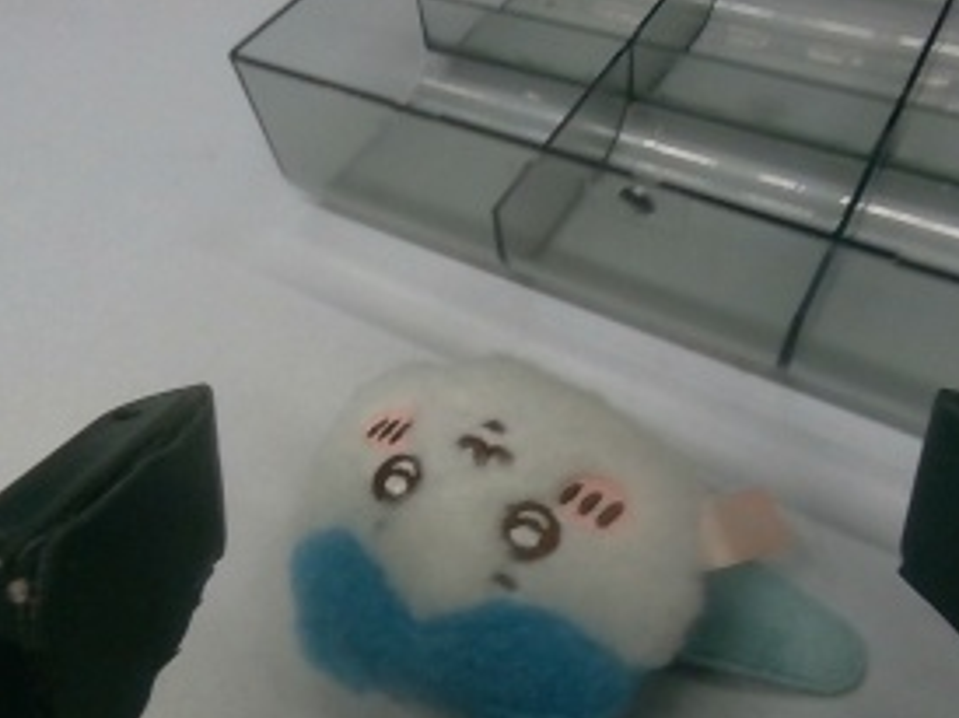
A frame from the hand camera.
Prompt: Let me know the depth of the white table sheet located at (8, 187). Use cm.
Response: Around 21.1 cm.

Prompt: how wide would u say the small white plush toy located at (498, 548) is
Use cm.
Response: Around 6.0 cm.

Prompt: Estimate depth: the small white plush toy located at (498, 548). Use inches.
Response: Around 4.0 in.

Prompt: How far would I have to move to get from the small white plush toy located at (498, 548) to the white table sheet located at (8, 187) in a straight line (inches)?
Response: Around 7.5 in.

